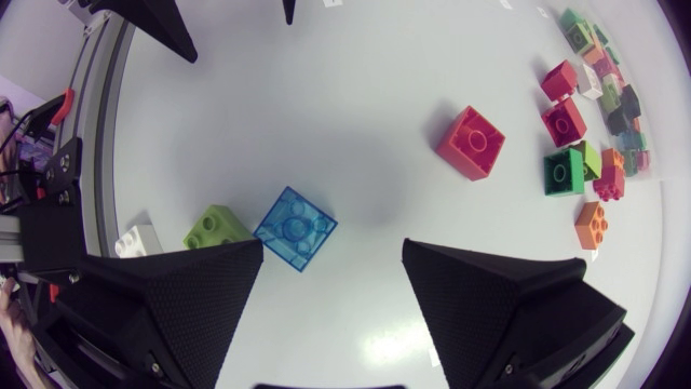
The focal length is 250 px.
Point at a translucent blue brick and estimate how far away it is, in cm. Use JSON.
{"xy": [296, 227], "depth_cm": 11.9}
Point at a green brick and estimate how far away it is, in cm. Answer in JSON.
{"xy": [219, 228], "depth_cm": 12.2}
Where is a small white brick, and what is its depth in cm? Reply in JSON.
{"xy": [137, 243], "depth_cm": 12.1}
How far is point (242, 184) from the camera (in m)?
0.14
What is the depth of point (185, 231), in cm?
14.1
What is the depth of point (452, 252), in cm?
7.2
